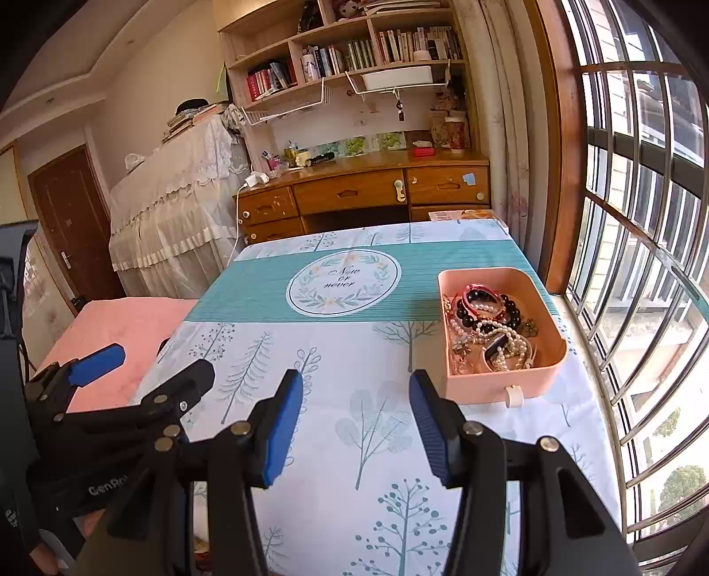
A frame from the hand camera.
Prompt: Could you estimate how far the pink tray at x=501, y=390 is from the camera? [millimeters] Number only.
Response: 221

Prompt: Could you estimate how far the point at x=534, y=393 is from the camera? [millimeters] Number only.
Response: 219

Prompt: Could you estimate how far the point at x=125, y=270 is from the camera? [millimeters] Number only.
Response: 1617

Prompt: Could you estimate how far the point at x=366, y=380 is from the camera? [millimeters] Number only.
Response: 296

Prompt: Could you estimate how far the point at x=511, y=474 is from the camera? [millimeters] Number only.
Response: 60

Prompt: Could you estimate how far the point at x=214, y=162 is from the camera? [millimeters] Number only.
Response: 1159

